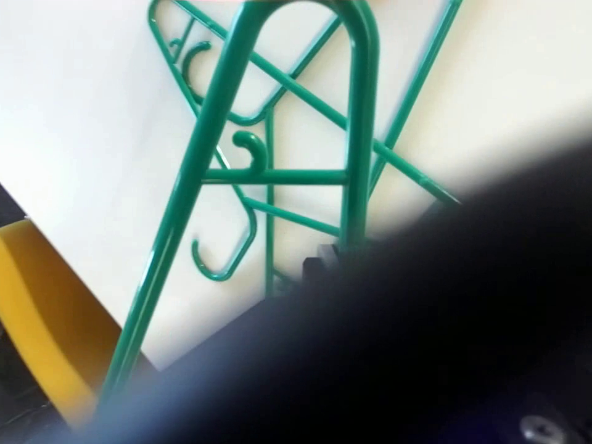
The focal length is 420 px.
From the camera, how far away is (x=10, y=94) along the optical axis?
1.885 ft

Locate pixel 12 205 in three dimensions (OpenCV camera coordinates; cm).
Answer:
(-133.2, -7.7, 188.9)

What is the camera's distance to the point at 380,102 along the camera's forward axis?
35.1cm

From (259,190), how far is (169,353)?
0.254 metres

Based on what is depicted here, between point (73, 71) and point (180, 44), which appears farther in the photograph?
point (73, 71)

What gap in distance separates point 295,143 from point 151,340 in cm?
32.2

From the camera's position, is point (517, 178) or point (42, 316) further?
point (42, 316)

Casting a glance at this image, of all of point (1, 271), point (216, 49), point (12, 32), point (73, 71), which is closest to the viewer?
point (216, 49)

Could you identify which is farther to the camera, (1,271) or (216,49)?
(1,271)

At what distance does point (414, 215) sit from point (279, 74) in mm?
173

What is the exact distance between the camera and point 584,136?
30.1 centimetres

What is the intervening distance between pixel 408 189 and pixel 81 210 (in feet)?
1.406

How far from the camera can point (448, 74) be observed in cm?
32.9

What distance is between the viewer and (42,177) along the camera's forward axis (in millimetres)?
575

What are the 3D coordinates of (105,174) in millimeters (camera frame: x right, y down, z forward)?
(-240, -60, 515)

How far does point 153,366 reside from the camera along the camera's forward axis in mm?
534

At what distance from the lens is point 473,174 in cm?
33.3

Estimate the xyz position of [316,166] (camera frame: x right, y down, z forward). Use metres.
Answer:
(0.018, -0.051, 0.388)

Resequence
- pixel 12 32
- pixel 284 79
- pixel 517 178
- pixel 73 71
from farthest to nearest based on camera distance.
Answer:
pixel 12 32, pixel 73 71, pixel 284 79, pixel 517 178

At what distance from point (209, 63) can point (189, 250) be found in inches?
7.95

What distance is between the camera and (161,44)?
436 millimetres

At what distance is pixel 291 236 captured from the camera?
41.3 centimetres

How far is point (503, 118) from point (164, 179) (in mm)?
339
